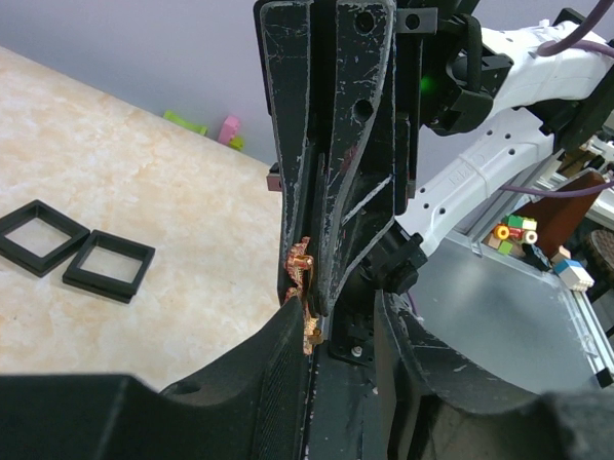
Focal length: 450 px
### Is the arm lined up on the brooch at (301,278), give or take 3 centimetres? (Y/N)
Y

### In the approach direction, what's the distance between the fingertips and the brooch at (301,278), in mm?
15 millimetres in the pointing direction.

